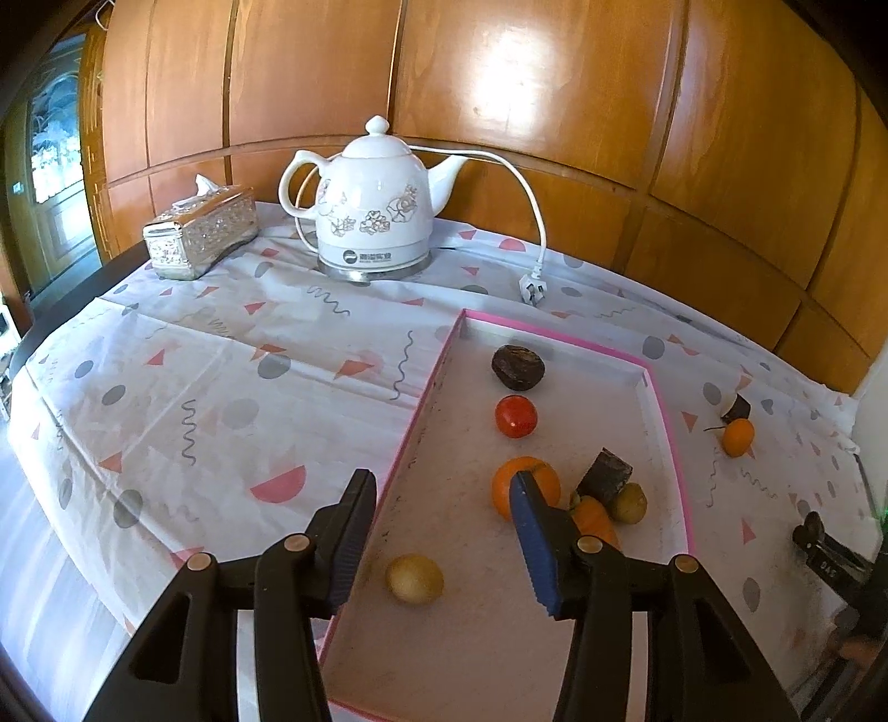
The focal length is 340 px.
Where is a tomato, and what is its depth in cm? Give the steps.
Position in the image: (515, 417)
Edge pixels: (516, 395), (516, 439)
Apparent span = 439 − 395 = 44 px
Actual span ≈ 3.0 cm
Depth = focal length × actual span / apparent span = 340 × 3.0 / 44 = 23.2 cm
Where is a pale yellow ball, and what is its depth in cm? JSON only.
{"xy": [415, 578], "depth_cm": 13.8}
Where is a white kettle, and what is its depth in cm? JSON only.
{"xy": [377, 205], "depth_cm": 32.4}
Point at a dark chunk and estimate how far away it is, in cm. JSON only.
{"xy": [604, 474], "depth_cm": 18.1}
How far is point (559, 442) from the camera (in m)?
0.23
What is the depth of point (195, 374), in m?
0.25
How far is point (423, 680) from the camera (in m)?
0.12
